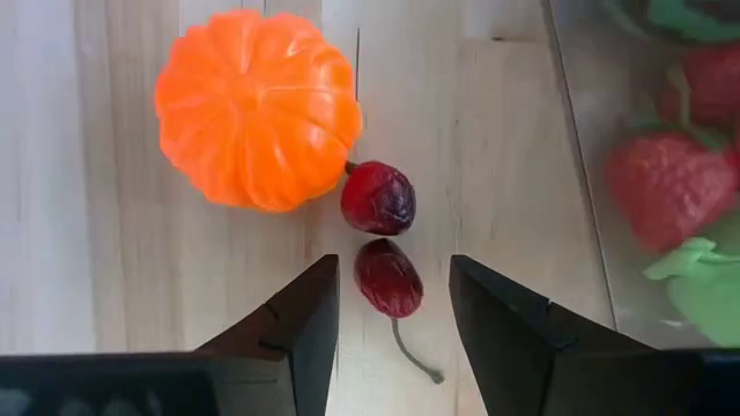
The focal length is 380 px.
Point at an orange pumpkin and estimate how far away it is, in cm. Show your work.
Position in the image: (258, 110)
Endpoints: (153, 93), (360, 125)
Apparent size = √((360 − 153)² + (125 − 93)²) = 209 px
Real size ≈ 5.0 cm
Distance from the camera = focal length × real size ÷ apparent size = 380 × 5.0 ÷ 209 = 9.1 cm
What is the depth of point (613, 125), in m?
0.129
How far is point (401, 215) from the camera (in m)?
0.108
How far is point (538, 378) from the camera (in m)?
0.064
